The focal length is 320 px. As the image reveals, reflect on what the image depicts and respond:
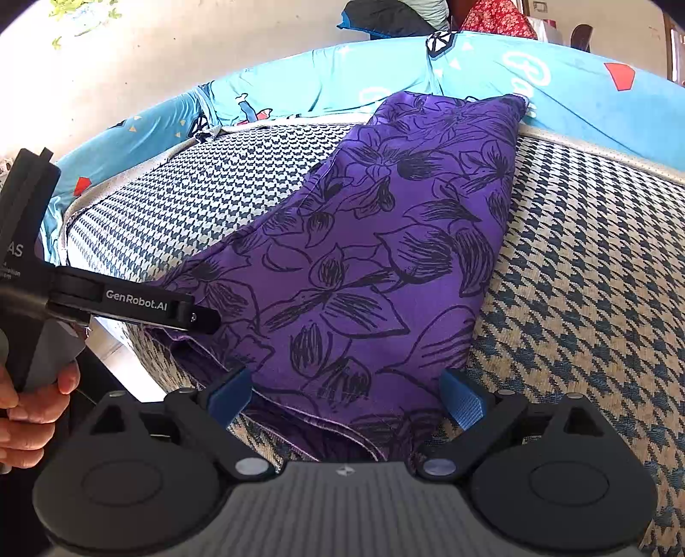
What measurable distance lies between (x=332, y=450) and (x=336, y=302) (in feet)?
0.308

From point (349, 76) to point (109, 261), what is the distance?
0.562 m

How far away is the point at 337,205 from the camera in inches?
11.96

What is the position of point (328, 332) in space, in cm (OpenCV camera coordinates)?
(-0.9, 2.0, 18.8)

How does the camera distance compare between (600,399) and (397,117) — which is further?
(397,117)

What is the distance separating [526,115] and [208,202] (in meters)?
0.525

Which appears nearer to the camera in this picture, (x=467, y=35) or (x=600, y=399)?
(x=600, y=399)

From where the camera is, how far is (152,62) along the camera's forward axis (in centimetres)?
86.4

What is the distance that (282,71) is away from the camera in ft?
2.025

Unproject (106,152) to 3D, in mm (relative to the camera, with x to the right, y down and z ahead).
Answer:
(-613, -373, 589)

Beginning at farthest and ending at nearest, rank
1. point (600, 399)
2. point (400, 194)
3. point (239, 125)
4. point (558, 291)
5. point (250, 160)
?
point (239, 125) > point (250, 160) > point (400, 194) > point (558, 291) > point (600, 399)

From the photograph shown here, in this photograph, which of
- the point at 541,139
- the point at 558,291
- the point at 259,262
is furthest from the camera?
the point at 541,139

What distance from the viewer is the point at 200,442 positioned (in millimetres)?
62

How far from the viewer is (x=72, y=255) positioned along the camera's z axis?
0.497 meters

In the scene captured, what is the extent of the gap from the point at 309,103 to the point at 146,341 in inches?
24.06

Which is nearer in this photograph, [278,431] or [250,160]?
[278,431]

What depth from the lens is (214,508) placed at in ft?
0.138

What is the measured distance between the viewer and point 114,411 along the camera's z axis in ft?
0.225

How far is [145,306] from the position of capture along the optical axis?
13.7 cm

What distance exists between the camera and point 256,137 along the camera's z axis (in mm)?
628

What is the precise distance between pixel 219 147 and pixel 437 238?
631 millimetres

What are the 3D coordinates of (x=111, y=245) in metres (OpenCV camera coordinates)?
(-0.368, -0.082, 0.401)

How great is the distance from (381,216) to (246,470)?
250mm
